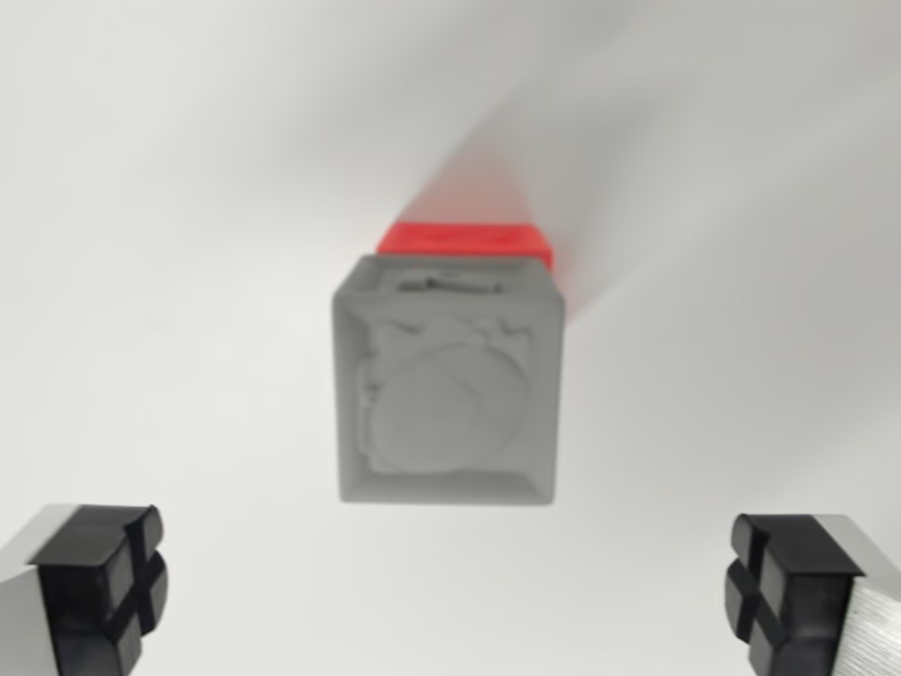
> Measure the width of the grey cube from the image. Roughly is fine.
Just about 2 inches.
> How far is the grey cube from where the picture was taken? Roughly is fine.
Close to 7 inches.
